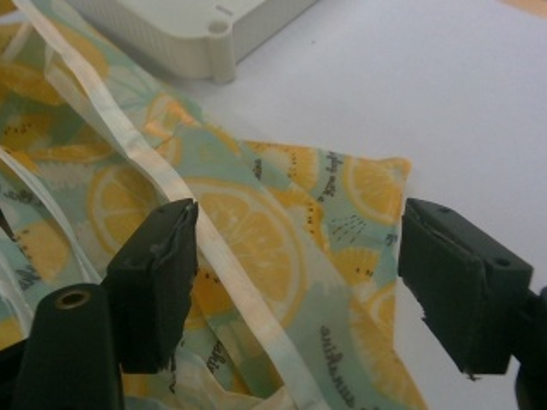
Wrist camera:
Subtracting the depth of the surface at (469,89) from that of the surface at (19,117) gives -5.5 centimeters.
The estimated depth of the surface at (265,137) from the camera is 22.6 centimeters.
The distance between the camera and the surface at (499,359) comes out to 7.2 centimeters.
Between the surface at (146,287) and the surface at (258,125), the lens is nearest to the surface at (146,287).
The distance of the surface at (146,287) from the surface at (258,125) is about 17.8 centimeters.
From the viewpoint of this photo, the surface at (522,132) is 22.6 centimeters away.
